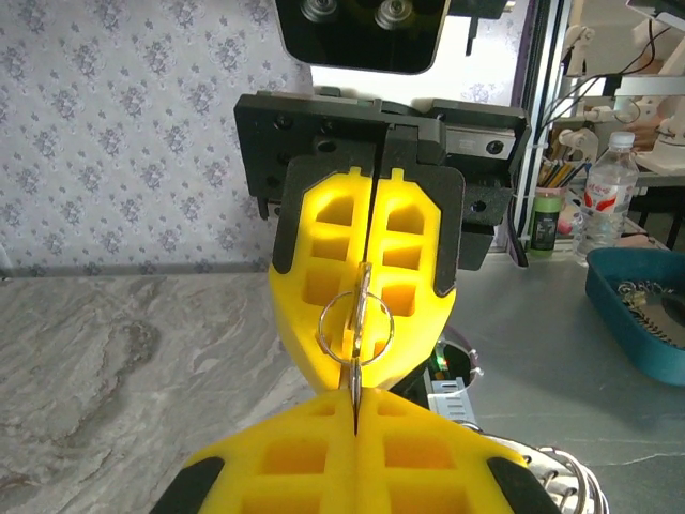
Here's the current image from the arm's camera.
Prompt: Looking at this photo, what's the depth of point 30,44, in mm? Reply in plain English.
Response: Point 30,44 lies at roughly 654 mm from the camera.

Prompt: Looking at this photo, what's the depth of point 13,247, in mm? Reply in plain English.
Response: Point 13,247 lies at roughly 831 mm from the camera.

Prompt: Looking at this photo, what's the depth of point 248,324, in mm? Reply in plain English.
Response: Point 248,324 lies at roughly 631 mm from the camera.

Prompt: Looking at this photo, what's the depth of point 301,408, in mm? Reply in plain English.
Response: Point 301,408 lies at roughly 80 mm from the camera.

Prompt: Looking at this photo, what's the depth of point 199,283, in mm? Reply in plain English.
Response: Point 199,283 lies at roughly 736 mm from the camera.

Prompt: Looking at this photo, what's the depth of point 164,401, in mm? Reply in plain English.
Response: Point 164,401 lies at roughly 508 mm from the camera.

